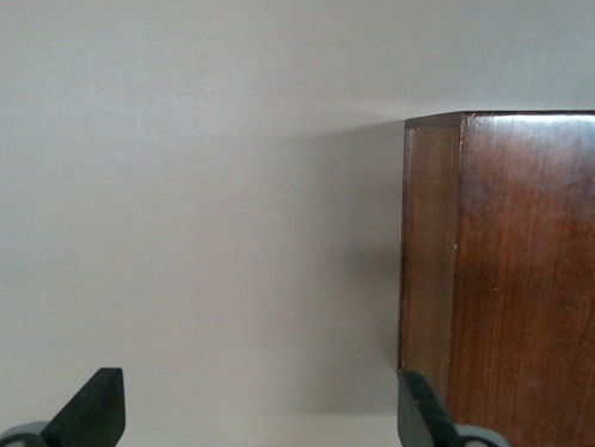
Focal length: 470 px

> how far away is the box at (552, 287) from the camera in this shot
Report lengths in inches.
~16 inches
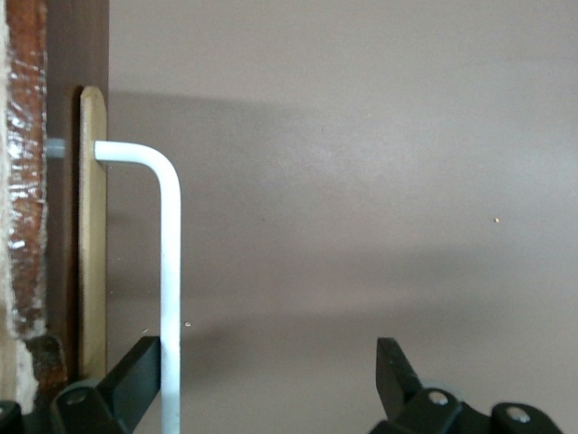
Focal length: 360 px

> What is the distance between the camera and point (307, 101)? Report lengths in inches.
~13 inches
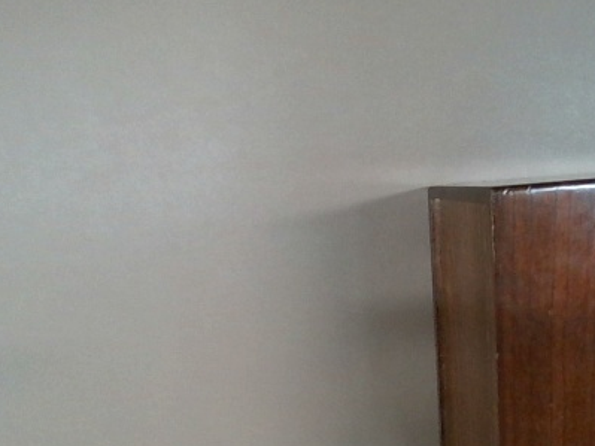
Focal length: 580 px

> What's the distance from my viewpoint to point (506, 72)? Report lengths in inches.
~23 inches
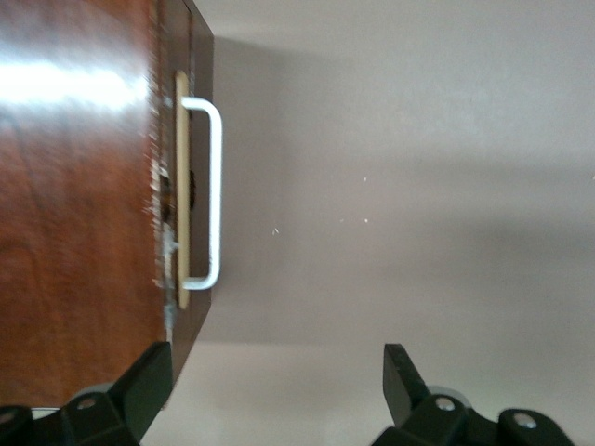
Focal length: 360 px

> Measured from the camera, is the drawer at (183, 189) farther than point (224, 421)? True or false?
false
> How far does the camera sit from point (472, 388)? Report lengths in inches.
~21 inches
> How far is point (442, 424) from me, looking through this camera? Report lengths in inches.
~4 inches
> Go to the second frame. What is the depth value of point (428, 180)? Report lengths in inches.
~14 inches
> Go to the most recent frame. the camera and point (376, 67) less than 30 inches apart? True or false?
true
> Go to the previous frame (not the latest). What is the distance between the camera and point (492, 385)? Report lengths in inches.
~16 inches
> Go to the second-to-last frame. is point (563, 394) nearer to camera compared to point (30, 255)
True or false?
true
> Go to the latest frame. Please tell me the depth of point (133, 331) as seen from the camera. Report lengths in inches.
~11 inches
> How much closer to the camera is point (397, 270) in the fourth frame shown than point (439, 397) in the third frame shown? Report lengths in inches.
4 inches
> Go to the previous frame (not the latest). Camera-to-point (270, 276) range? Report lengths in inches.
~24 inches
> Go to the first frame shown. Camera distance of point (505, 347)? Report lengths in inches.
~16 inches
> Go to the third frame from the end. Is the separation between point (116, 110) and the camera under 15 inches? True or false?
true
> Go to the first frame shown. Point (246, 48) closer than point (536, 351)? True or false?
false
